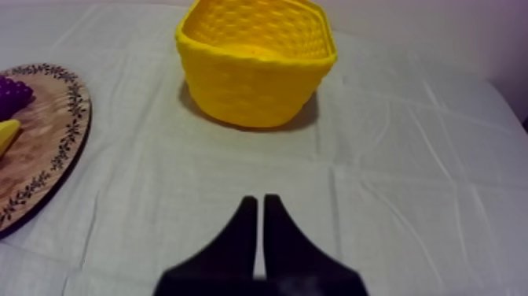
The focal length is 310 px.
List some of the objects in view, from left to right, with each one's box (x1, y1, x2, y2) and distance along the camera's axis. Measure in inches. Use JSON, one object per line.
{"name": "round wooden plate", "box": [0, 64, 91, 239], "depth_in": 11.9}
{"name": "yellow basket", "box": [175, 0, 337, 128], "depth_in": 11.0}

